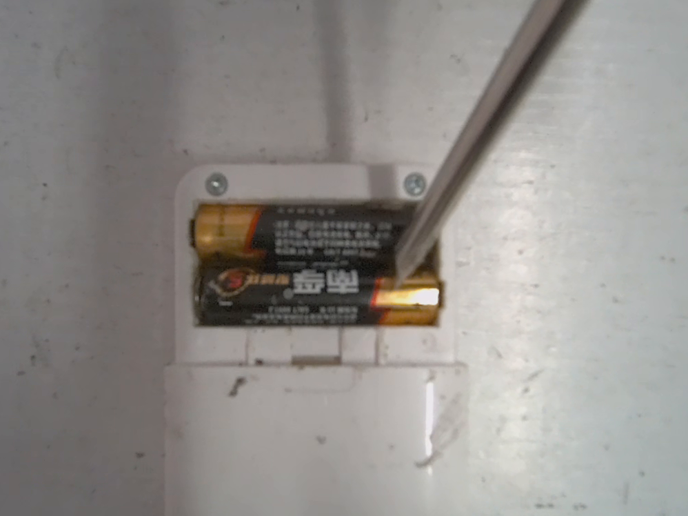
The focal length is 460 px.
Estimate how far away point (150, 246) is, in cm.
9.9
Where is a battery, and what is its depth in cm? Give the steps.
Position in the image: (249, 296)
Edges: (196, 296), (441, 296)
Span in pixels = 441 - 196 = 245 px
Actual span ~ 4.0 cm
Depth = focal length * actual span / span in pixels = 460 * 4.0 / 245 = 7.5 cm
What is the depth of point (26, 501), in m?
0.101
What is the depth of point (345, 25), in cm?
9.8
